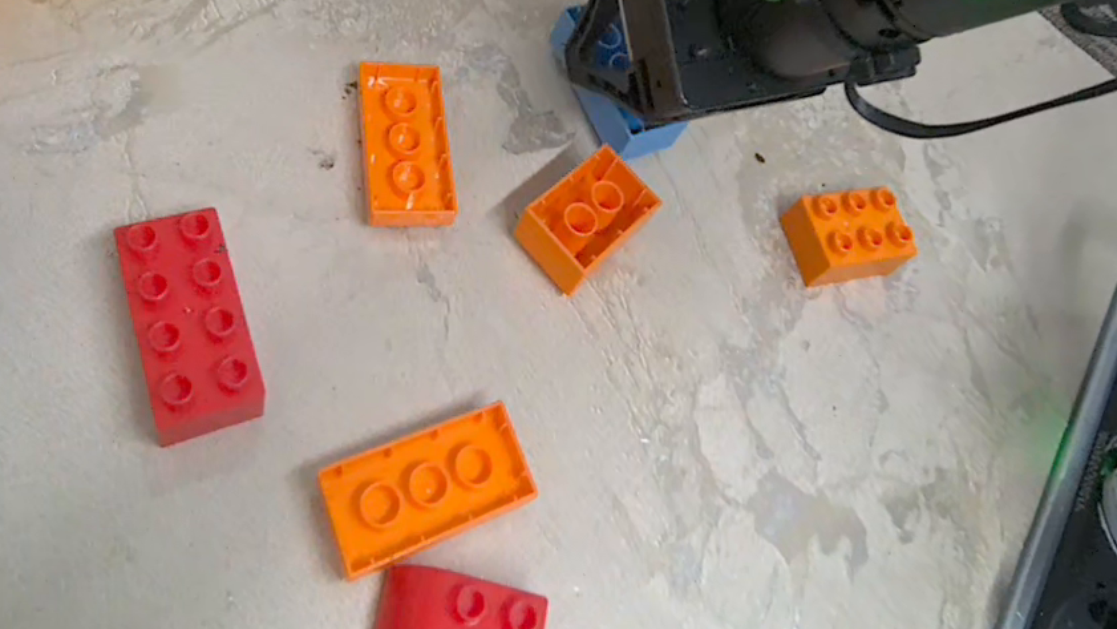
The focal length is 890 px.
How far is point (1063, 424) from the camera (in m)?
0.385
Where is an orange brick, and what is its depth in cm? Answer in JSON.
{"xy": [437, 482], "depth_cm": 28.4}
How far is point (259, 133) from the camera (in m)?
0.331
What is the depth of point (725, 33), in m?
0.295
